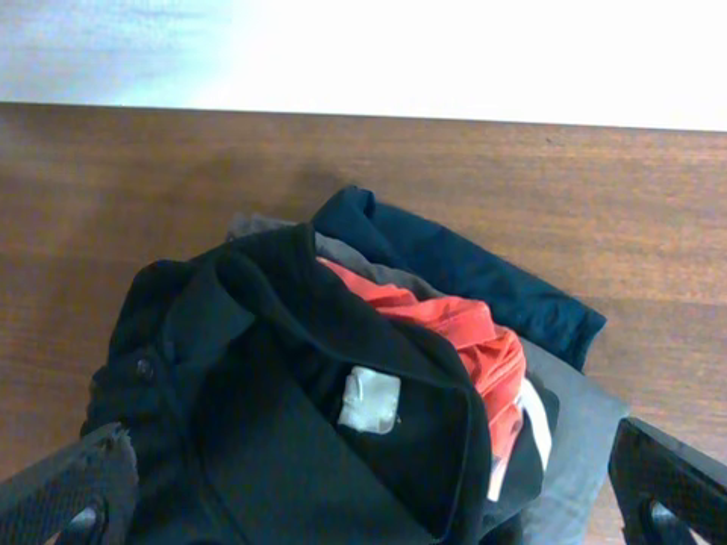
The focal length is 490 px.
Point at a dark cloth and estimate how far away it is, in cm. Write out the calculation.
Pixel: (400, 241)
Edges: (328, 202), (591, 340)
Span in the image = sqrt((591 - 328)**2 + (340 - 202)**2) = 297 px
Actual span ~ 22.7 cm
Distance = focal length * actual span / span in the image = 490 * 22.7 / 297 = 37.5 cm
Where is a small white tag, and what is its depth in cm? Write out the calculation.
Pixel: (370, 398)
Edges: (365, 430), (376, 372)
Span in the image = sqrt((376 - 365)**2 + (430 - 372)**2) = 59 px
Actual span ~ 2.7 cm
Distance = focal length * actual span / span in the image = 490 * 2.7 / 59 = 22.4 cm
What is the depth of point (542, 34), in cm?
32.3
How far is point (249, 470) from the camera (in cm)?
21.8
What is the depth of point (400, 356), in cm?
24.4
